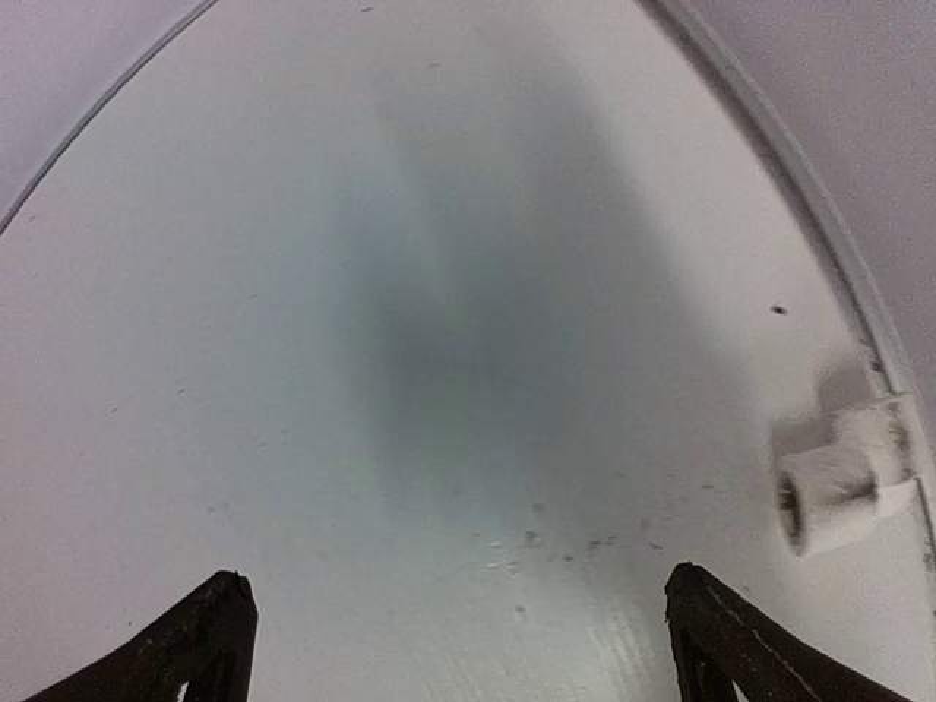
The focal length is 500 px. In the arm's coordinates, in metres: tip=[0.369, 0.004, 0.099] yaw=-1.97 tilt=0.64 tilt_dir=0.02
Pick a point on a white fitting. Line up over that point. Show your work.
White fitting: pixel (853, 481)
Going straight down, the gripper lands at: (539, 507)
Gap right in the image ≈ 0.115 m
Gap up in the image ≈ 0.011 m
Image right, in the arm's axes = (cos(yaw), sin(yaw)) = (cos(-1.97), sin(-1.97)) = (-0.389, -0.921)
Image up, in the arm's axes = (-sin(yaw), cos(yaw)) = (0.921, -0.389)
Move = gap right × image right + gap up × image up = 0.115 × (-0.389, -0.921) + 0.011 × (0.921, -0.389) = (-0.035, -0.110) m
New position = tip + move = (0.369, 0.004) + (-0.035, -0.110) = (0.334, -0.106) m
Distance to move = √((-0.035)² + (-0.110)²) = 0.115 m
Lined up before moving (within 0.02 m)? 0.115 ≥ 0.02, so no
